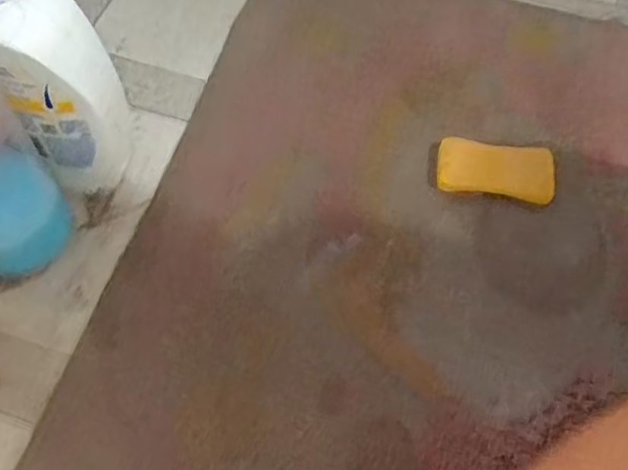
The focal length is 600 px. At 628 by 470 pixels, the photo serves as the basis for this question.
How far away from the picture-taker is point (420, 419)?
45.2 centimetres

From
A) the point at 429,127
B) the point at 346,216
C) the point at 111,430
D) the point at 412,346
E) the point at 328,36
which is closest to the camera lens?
the point at 111,430

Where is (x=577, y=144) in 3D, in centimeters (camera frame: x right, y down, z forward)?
(26.3, -9.1, 60.1)

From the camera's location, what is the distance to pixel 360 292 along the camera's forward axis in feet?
1.67

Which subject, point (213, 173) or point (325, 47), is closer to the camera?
point (213, 173)

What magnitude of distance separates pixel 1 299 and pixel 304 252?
0.25m

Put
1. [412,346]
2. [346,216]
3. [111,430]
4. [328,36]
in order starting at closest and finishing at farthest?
[111,430]
[412,346]
[346,216]
[328,36]

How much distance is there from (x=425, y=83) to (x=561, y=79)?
5.88 inches

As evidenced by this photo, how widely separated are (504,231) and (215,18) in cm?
39.4

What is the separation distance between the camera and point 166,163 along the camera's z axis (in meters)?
0.57

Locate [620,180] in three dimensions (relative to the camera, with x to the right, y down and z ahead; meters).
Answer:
(0.291, -0.052, 0.571)

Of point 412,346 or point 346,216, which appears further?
point 346,216

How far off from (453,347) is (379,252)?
0.337ft

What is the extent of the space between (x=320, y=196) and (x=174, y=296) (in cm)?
15.8

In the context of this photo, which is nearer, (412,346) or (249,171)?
(412,346)

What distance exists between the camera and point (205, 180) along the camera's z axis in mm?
564

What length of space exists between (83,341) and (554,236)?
41.2cm

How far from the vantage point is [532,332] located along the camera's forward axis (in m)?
0.49

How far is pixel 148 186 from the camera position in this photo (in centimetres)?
56.2

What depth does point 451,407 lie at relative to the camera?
0.46 meters

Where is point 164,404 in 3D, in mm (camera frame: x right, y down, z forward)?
(-113, 128, 453)

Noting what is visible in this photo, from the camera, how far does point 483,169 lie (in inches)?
21.68

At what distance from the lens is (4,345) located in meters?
0.48
